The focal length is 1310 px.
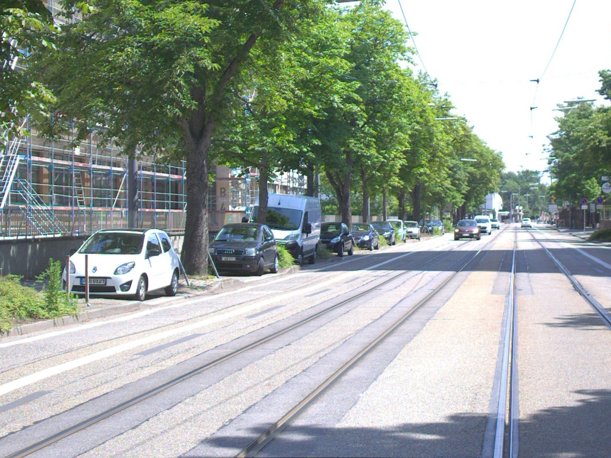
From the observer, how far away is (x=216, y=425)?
9800mm

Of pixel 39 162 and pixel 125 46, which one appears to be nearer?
pixel 125 46

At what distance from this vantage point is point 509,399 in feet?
37.1

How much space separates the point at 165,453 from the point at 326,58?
118 feet

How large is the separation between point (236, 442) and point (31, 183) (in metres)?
49.3

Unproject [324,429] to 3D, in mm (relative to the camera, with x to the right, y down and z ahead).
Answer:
(137, 1457, 9590)

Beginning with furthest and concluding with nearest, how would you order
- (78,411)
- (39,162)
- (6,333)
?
1. (39,162)
2. (6,333)
3. (78,411)

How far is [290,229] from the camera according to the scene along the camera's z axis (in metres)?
44.5

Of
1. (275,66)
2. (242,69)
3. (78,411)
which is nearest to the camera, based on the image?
(78,411)

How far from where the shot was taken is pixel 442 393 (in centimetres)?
1140

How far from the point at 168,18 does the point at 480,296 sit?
9.24 m

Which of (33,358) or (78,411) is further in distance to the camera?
(33,358)

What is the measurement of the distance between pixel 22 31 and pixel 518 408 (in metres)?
10.4

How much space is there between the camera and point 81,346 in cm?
1611

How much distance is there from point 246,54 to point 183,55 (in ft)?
11.9

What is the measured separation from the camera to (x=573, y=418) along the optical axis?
1010 cm

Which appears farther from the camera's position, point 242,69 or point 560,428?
point 242,69

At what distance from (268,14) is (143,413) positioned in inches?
842

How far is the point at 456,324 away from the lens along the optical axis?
1878 cm

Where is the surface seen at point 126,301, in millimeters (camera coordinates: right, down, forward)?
(-3383, 1364, 24810)

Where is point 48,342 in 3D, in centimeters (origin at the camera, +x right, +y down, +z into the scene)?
(-328, 144, 1672)

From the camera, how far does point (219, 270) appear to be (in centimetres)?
3290

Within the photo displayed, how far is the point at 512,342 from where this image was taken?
16.1m
